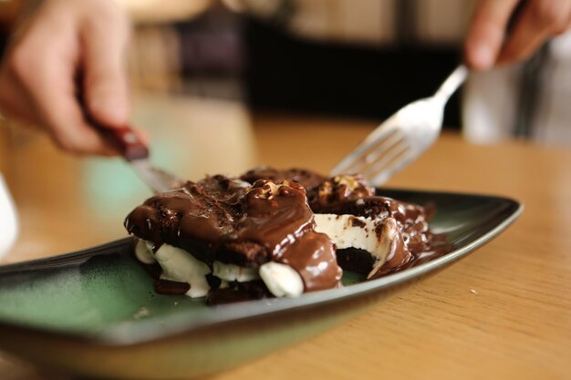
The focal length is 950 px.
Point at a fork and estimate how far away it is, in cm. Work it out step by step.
Pixel: (400, 136)
Edges: (331, 174), (466, 76)
Size in the image = sqrt((466 - 331)**2 + (174 - 76)**2) = 167 px
Actual size ~ 8.3 cm
Depth = focal length * actual size / size in the image = 950 * 8.3 / 167 = 47.2 cm
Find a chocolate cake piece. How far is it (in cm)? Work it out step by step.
Pixel: (236, 233)
Edges: (127, 217), (333, 250)
Size in the image = sqrt((333 - 127)**2 + (250 - 217)**2) = 209 px
Actual size ~ 7.3 cm
Depth = focal length * actual size / size in the image = 950 * 7.3 / 209 = 33.2 cm
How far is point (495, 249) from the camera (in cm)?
41.3
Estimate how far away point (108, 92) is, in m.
0.516
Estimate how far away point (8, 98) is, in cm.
57.5
